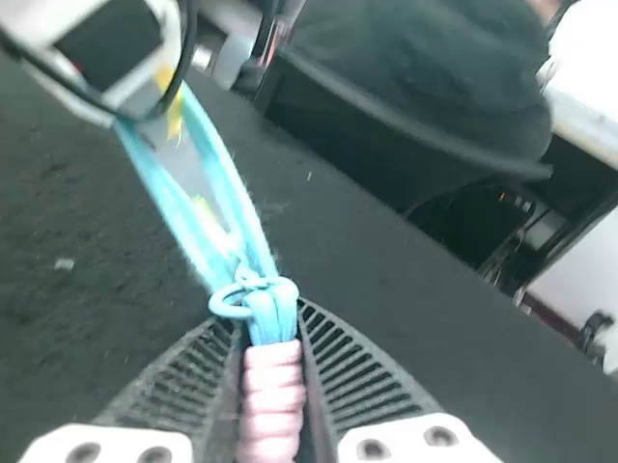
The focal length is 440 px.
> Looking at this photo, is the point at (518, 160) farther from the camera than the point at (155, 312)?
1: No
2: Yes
2: Yes
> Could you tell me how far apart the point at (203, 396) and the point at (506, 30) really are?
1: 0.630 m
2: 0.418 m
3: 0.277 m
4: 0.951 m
1: 0.630 m
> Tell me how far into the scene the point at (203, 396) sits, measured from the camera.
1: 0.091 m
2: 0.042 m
1: 0.091 m
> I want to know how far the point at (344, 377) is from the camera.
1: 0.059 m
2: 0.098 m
2: 0.098 m
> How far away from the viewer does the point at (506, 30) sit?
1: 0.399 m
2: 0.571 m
2: 0.571 m
